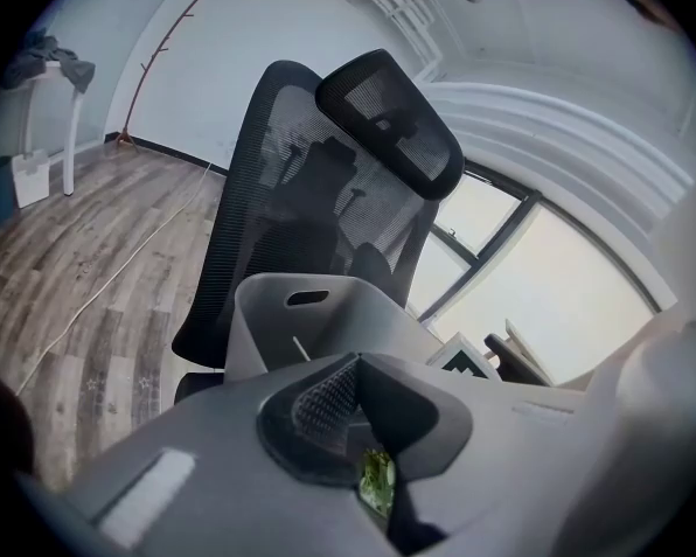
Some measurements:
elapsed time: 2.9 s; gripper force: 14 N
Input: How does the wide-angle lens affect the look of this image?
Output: The view is strongly curved and distorted, with dark corners around the edges.
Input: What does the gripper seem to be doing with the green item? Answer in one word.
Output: Holding
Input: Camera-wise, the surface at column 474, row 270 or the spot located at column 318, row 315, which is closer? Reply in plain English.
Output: Comparing the surface at column 474, row 270 and the spot located at column 318, row 315, the smaller distance from the camera belongs to the spot located at column 318, row 315.
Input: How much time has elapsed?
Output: The elapsed time is 2.9 s.
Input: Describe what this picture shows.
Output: A wide-angle view from a gripper with a green item between its dark fingers shows a grey bin, a black mesh office chair, a wood-look floor and bright windows in a white-walled room.
